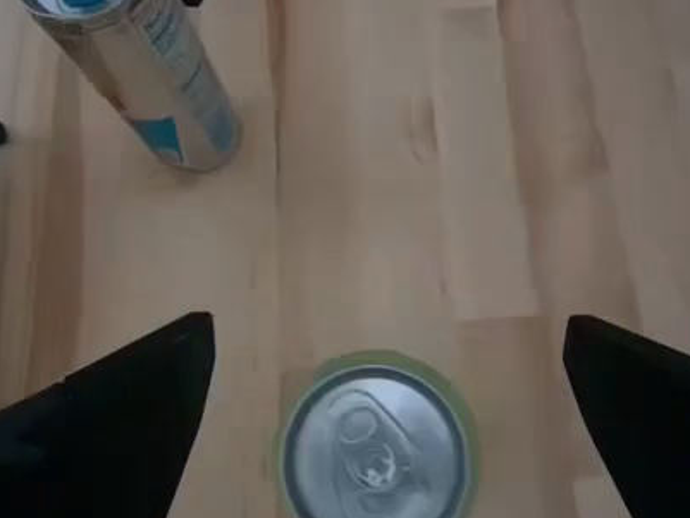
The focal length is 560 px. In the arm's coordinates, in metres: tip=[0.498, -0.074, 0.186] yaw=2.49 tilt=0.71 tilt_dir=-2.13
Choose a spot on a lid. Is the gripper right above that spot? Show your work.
Lid: at (377, 472)
Going straight down, the gripper lands at: (396, 381)
Error right in the picture ≈ -0.006 m
Error up in the picture ≈ -0.025 m
Picture right, in the arm's axes = (cos(yaw), sin(yaw)) = (cos(2.49), sin(2.49)) = (-0.795, 0.606)
Picture up, in the arm's axes = (-sin(yaw), cos(yaw)) = (-0.606, -0.795)
Move = error right × picture right + error up × picture up = -0.006 × (-0.795, 0.606) + (-0.025) × (-0.606, -0.795) = (0.020, 0.016) m
Goal = tip + move = (0.498, -0.074) + (0.020, 0.016) = (0.518, -0.058) m
Distance to move = √(0.020² + 0.016²) = 0.026 m
Lined up (within 0.02 m)? 0.026 ≥ 0.02, so no
